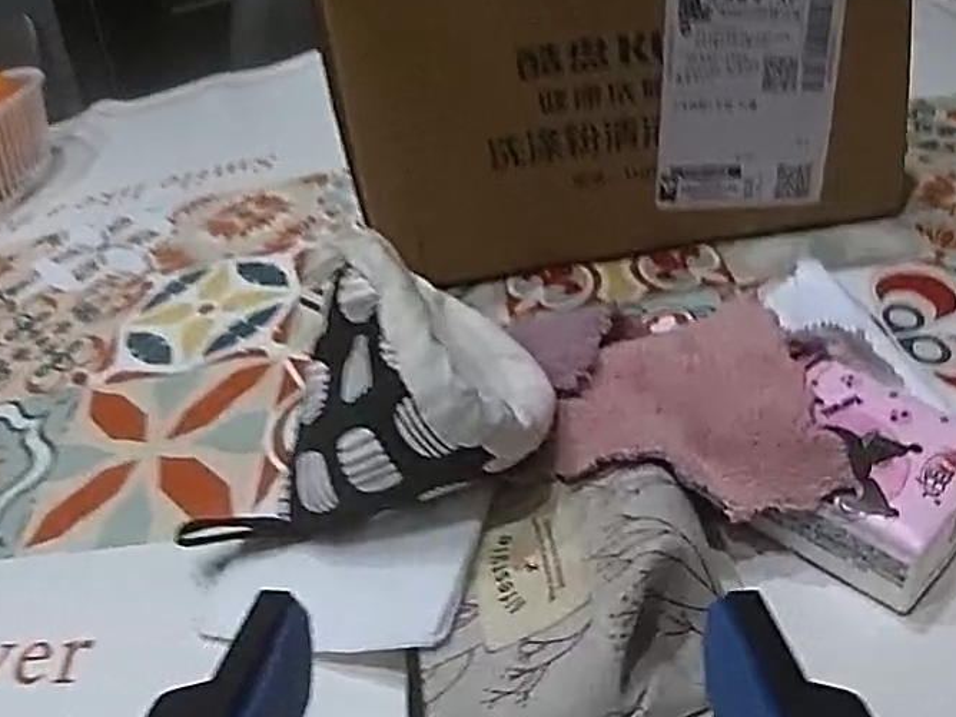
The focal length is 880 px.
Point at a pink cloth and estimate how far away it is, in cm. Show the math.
Position in the image: (690, 415)
Edge pixels: (563, 478), (812, 389)
Size in pixels = √((812 - 563)² + (478 - 389)²) = 264 px
True size ≈ 6.9 cm
Depth = focal length · true size / size in pixels = 880 · 6.9 / 264 = 23.0 cm
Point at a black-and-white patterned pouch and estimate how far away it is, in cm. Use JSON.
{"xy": [404, 401], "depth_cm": 20.2}
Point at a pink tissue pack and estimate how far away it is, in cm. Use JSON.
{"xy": [890, 487], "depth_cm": 20.2}
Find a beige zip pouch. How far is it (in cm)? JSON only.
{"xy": [583, 630], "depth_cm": 18.2}
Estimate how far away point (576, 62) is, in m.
0.305
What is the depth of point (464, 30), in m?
0.293
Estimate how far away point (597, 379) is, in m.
0.264
